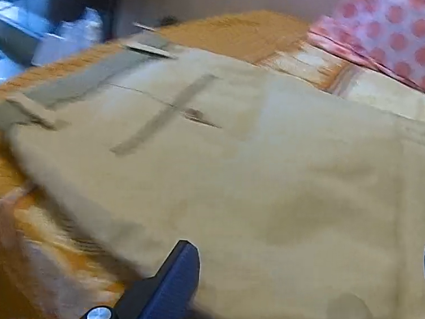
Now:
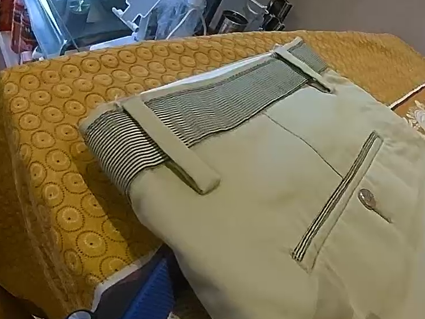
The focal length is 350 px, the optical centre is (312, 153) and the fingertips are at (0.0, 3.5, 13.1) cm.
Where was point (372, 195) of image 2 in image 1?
[196, 111]
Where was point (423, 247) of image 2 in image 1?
[254, 139]
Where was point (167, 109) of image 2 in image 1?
[36, 93]
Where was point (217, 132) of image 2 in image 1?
[70, 98]
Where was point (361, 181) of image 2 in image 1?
[187, 104]
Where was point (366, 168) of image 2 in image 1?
[194, 96]
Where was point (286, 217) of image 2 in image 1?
[114, 133]
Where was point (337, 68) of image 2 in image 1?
[187, 44]
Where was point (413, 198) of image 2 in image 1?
[245, 108]
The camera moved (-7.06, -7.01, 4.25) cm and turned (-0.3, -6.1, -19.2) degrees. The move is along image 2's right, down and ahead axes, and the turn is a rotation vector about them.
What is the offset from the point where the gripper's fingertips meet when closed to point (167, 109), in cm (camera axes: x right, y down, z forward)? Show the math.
Match in image 1: (36, 93)
Lens distortion: too large to triangulate
Depth by eye ≈ 13.7 cm
Right of the camera ≈ -6.1 cm
Down from the camera ≈ -1.8 cm
From the fingertips = (right, down, depth) - fingertips = (-6.1, -1.8, 13.7) - (0.0, 3.5, 13.1) = (-6.1, -5.3, 0.6) cm
Would closing now pinch that exact spot? no
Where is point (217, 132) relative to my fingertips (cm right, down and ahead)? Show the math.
Match in image 1: (70, 98)
Lens distortion: too large to triangulate
Depth by eye ≈ 15.0 cm
Right of the camera = (x - centre x) × depth / focal length = (217 - 312) × 15.0 / 350 = -4.1 cm
Down from the camera = (y - centre y) × depth / focal length = (132 - 153) × 15.0 / 350 = -0.9 cm
From the fingertips = (right, down, depth) - fingertips = (-4.1, -0.9, 15.0) - (0.0, 3.5, 13.1) = (-4.1, -4.4, 1.9) cm
Would closing now pinch that exact spot? no
